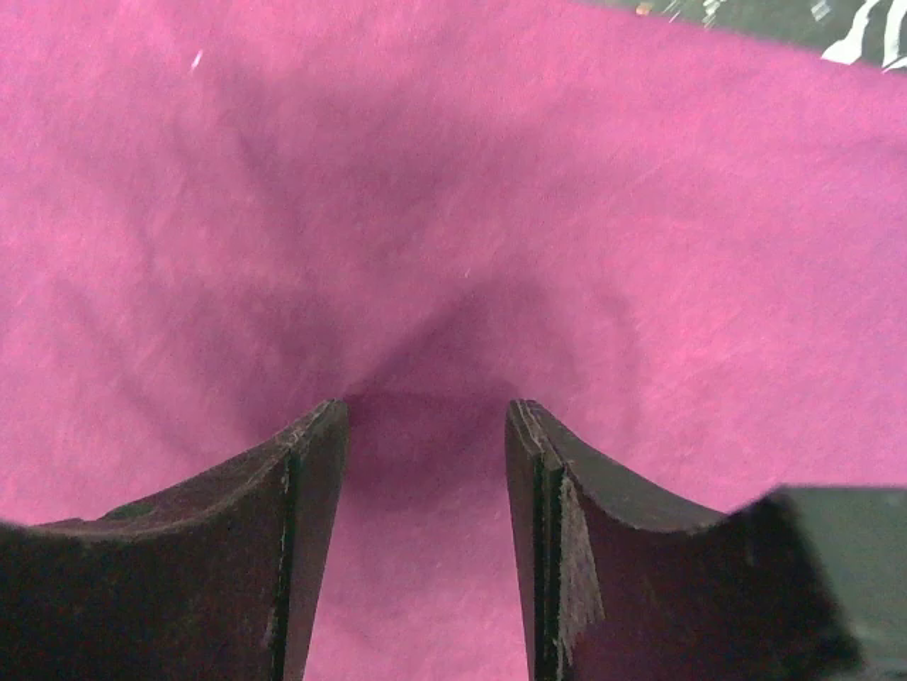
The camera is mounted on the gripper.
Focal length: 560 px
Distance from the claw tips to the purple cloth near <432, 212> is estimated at 5.1 cm.
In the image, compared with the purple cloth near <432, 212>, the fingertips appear lower.
